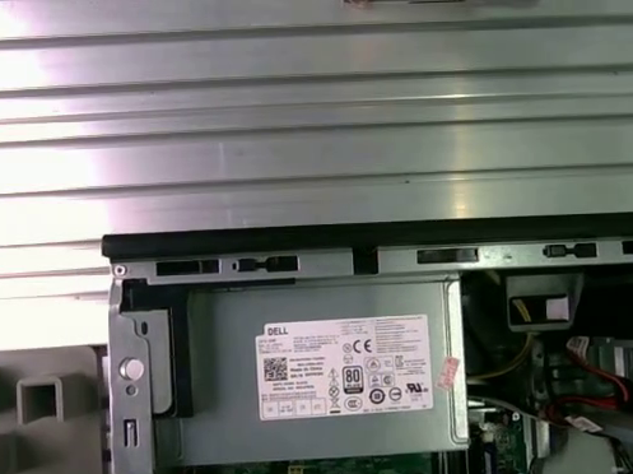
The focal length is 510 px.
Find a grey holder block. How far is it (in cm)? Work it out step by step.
Location: (64, 398)
Endpoints: (16, 401), (94, 396)
Span in pixels = √((94 - 16)² + (401 - 396)²) = 78 px
True span ≈ 5.4 cm
Depth = focal length × true span / span in pixels = 510 × 5.4 / 78 = 35.3 cm
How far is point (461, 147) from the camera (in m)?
0.391
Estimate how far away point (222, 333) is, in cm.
22.4
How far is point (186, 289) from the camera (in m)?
0.216
